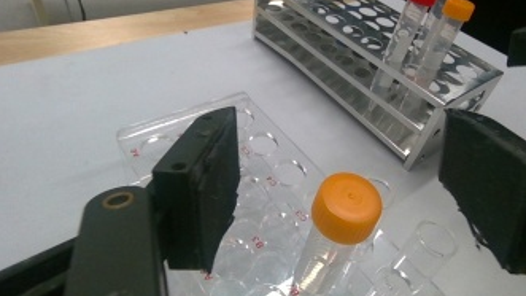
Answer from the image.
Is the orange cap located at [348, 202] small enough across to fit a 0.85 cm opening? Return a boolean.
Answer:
False
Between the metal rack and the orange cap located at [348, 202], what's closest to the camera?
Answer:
The orange cap.
